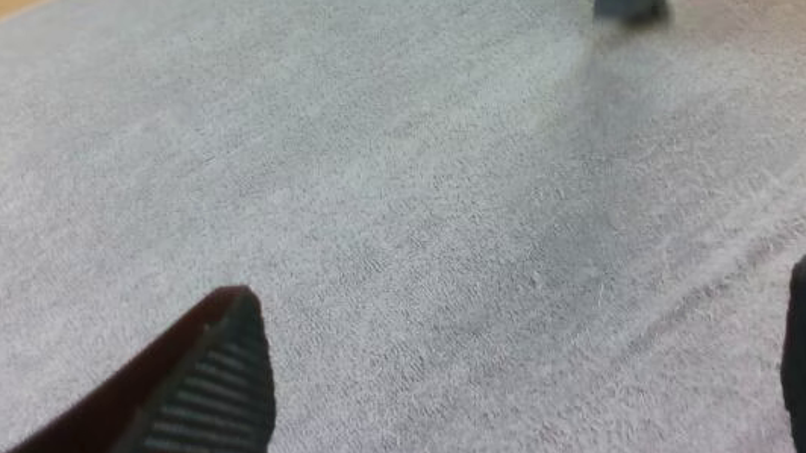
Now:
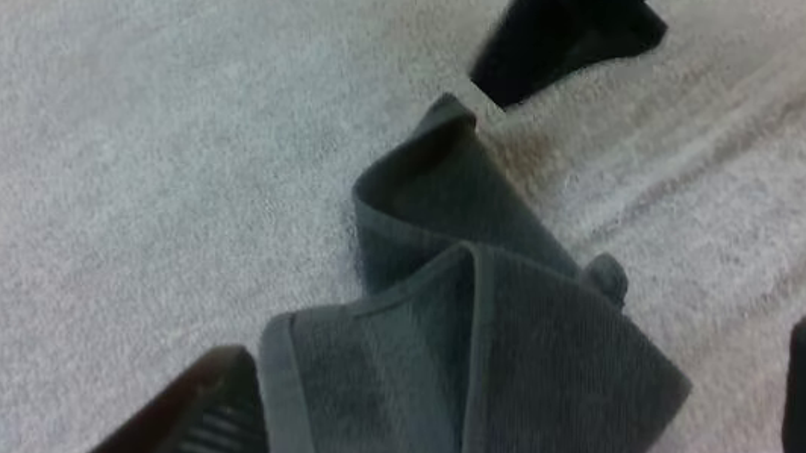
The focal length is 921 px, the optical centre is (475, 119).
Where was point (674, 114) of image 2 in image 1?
[706, 220]
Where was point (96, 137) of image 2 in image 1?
[151, 269]
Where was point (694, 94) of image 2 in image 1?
[724, 199]
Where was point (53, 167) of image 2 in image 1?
[111, 300]
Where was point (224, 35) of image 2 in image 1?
[269, 163]
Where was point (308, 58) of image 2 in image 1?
[348, 181]
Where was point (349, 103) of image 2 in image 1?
[389, 224]
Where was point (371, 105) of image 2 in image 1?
[411, 224]
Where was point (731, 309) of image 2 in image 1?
[774, 417]
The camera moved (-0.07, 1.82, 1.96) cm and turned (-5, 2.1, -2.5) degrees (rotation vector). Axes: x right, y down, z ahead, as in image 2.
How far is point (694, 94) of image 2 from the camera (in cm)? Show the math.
In image 1: (724, 199)
Lens distortion: small
Corrected for the turn = (724, 199) rotated by (5, -2.1, 2.5) degrees = (685, 128)
Parallax in y = 128 - 94 = 34 px
Pixels from centre = 128 - 119 = 9 px
Depth = (focal length * move down - pixels from centre * move ahead) / parallax = (921 * 1.82 - 9 * 1.96) / 34 = (1676.22 - 17.64) / 34 = 1658.58 / 34 = 48.8 cm
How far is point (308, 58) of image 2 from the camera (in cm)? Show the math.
In image 1: (348, 181)
Lens distortion: small
Corrected for the turn = (348, 181) rotated by (5, -2.1, 2.5) degrees = (313, 94)
Parallax in y = 94 - 58 = 36 px
Pixels from centre = 94 - 119 = -25 px
Depth = (focal length * move down - pixels from centre * move ahead) / parallax = (921 * 1.82 - (-25) * 1.96) / 36 = (1676.22 - (-49)) / 36 = 1725.22 / 36 = 47.9 cm
